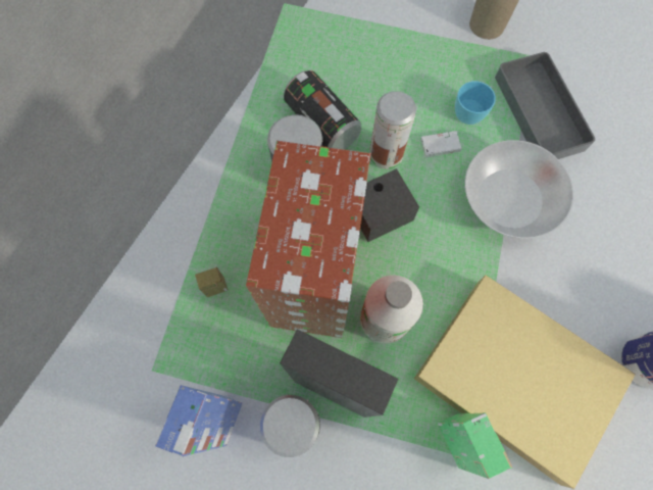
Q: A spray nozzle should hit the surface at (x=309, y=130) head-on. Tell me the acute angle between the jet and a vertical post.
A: 1 deg
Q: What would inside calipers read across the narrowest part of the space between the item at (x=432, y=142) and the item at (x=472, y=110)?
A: 0.021 m
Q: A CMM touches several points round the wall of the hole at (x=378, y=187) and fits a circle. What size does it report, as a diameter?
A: 0.015 m
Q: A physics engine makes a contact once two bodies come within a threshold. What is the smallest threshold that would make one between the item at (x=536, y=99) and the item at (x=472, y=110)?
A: 0.038 m
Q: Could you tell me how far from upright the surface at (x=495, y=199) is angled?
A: 90 deg
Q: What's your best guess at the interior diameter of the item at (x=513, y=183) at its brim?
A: 0.152 m
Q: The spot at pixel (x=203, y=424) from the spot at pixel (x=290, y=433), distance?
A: 0.105 m
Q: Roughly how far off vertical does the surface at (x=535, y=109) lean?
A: 90 deg
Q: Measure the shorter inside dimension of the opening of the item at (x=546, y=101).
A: 0.081 m
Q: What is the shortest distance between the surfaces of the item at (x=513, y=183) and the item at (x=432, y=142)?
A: 0.042 m
